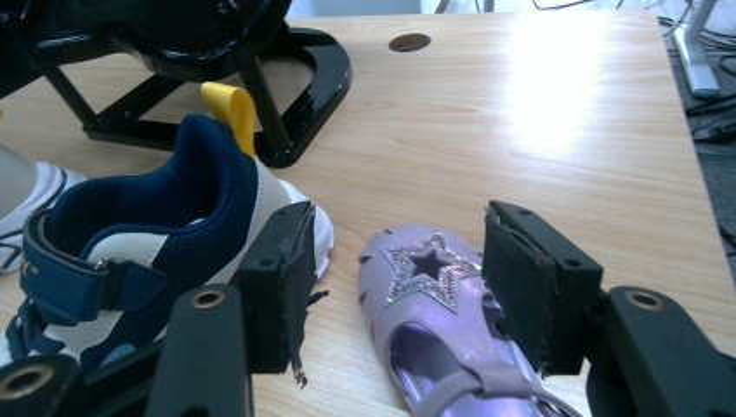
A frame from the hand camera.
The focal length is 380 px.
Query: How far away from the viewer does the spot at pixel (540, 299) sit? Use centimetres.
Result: Roughly 7.4cm.
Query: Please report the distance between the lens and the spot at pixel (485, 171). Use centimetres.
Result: Roughly 27.5cm.
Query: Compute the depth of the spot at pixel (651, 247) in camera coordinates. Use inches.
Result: Roughly 8.3in.
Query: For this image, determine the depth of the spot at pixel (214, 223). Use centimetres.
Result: Roughly 17.1cm.
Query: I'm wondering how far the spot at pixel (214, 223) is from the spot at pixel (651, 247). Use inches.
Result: Roughly 9.2in.
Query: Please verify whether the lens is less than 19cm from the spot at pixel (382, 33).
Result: Nope.
